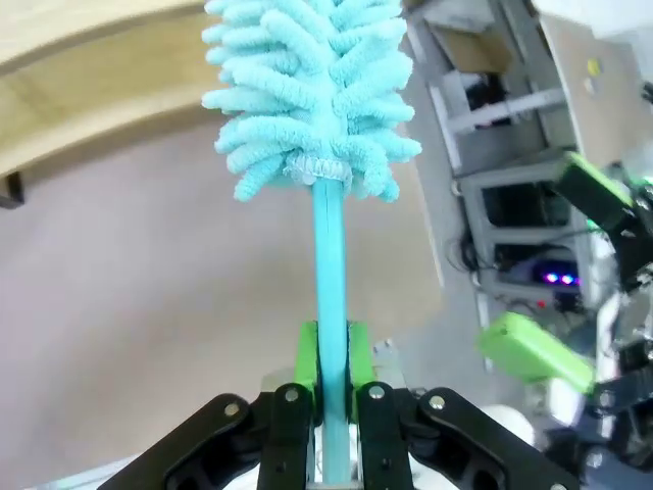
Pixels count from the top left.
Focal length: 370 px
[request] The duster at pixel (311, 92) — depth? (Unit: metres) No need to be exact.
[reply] 0.12 metres.
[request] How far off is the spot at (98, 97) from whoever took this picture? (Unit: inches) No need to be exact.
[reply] Roughly 11 inches from the viewpoint.
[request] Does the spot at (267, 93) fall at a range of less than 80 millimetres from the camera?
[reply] No.
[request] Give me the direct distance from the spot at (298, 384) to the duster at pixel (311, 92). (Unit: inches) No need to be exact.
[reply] It comes to 4 inches.
